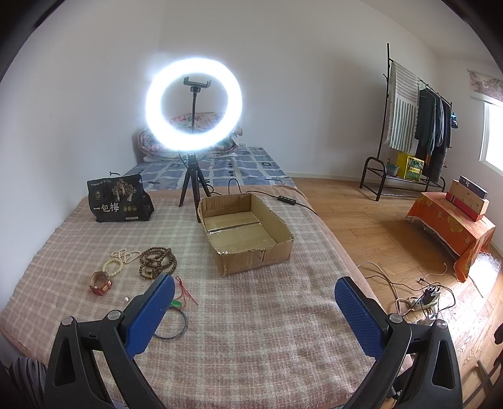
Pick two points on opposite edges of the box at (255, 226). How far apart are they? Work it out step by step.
Real span ≈ 19.4 cm
Edges: (208, 238), (283, 220)
Span in the image = sqrt((283 - 208)^2 + (238 - 220)^2) = 77 px
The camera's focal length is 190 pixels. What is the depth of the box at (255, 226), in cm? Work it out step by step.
Distance from the camera = focal length * real span / span in the image = 190 * 19.4 / 77 = 47.9 cm
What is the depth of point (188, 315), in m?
0.297
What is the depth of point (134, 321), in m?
0.061
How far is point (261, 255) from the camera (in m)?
0.375
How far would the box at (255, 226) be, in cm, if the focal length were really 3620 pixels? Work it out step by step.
Distance from the camera = focal length * real span / span in the image = 3620 * 19.4 / 77 = 912.1 cm
